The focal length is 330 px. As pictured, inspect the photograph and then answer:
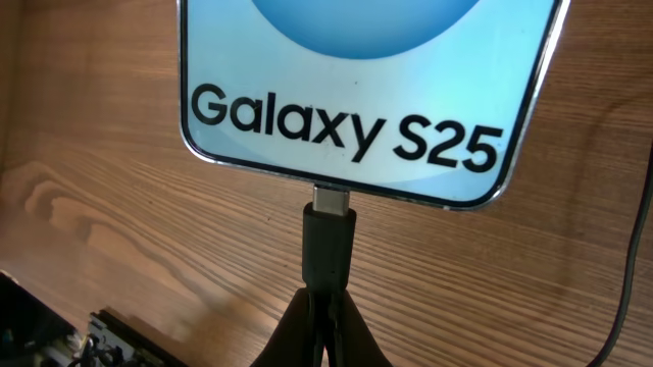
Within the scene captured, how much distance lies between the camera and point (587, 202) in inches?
9.24

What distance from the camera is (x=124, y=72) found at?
0.492 metres

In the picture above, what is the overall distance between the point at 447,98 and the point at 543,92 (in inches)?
9.70

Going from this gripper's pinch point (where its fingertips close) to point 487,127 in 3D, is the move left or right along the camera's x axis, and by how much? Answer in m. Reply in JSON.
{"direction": "right", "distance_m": 0.029}

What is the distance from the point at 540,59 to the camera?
5.4 cm

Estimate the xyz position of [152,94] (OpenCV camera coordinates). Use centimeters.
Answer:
(-23.8, -12.3, 46.0)

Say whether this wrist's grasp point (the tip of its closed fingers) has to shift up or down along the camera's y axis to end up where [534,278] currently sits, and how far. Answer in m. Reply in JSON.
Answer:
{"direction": "down", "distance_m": 0.038}

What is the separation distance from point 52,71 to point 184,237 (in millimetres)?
448

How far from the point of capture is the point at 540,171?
0.249 metres

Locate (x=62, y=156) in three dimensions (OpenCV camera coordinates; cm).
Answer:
(-45.0, -4.5, 56.6)

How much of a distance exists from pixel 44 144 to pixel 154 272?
14.61 inches

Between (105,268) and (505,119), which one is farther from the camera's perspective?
(105,268)

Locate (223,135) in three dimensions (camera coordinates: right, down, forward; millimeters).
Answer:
(-21, -10, 71)

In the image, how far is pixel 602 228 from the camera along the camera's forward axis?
0.756ft

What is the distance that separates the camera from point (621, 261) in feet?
0.738

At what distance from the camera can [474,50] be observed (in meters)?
0.056

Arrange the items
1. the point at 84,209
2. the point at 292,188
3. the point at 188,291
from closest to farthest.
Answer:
the point at 292,188 < the point at 188,291 < the point at 84,209

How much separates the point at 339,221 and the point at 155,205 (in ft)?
1.429

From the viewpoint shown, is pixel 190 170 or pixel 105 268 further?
pixel 105 268

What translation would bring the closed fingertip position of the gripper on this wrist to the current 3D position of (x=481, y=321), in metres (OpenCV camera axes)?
(0.126, 0.077, 0.168)

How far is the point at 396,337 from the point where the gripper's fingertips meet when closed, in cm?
23.3

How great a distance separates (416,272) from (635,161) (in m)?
0.173

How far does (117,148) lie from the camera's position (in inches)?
19.39

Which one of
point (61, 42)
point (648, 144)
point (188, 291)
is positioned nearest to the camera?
point (648, 144)

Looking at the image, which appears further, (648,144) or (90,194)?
(90,194)

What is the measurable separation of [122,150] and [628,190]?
1.876 ft

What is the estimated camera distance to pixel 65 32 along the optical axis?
1.895 ft
